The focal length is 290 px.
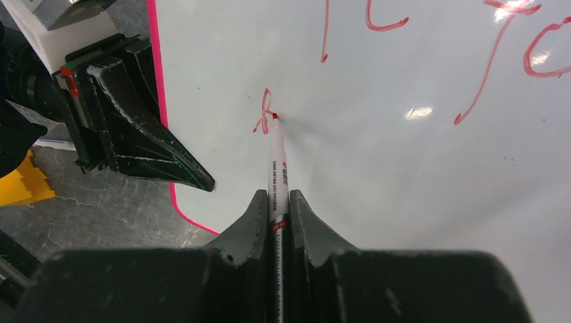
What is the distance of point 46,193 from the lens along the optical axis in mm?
334

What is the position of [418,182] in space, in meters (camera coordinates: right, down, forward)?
(0.082, 0.012, 0.178)

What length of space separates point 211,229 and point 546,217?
0.873 feet

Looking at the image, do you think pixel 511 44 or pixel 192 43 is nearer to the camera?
pixel 511 44

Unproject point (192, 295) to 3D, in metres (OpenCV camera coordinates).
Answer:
(-0.011, 0.016, 0.034)

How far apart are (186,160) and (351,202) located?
13.3cm

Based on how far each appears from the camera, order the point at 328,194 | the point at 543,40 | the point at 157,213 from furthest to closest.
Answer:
1. the point at 157,213
2. the point at 328,194
3. the point at 543,40

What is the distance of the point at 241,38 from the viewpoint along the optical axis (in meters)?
0.160

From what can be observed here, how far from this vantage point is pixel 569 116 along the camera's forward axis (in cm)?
12.9

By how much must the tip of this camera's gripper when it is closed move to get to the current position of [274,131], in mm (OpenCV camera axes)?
(-5, -36, 23)

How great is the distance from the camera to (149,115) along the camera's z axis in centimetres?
21.5

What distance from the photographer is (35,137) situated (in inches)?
9.79

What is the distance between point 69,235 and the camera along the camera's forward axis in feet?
1.100

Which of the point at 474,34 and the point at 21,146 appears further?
the point at 21,146

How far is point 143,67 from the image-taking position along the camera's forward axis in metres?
0.209

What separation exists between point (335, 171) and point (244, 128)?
6.8 cm

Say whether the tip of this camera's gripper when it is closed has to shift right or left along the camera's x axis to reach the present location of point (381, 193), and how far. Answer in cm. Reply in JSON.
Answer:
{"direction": "right", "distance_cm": 6.6}

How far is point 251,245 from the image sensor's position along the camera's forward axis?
8.0cm

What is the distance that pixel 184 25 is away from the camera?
167 mm

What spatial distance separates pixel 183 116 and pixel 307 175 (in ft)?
0.328

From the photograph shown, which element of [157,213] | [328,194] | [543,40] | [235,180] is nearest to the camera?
[543,40]

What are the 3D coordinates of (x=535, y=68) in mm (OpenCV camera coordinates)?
(107, -40, 122)

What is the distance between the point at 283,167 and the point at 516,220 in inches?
5.59

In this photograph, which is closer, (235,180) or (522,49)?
(522,49)

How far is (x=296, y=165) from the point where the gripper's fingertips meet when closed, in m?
0.058

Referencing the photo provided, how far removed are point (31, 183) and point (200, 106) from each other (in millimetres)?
262

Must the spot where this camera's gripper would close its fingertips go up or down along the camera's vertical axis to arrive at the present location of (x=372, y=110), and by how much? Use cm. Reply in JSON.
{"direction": "up", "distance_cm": 4.6}
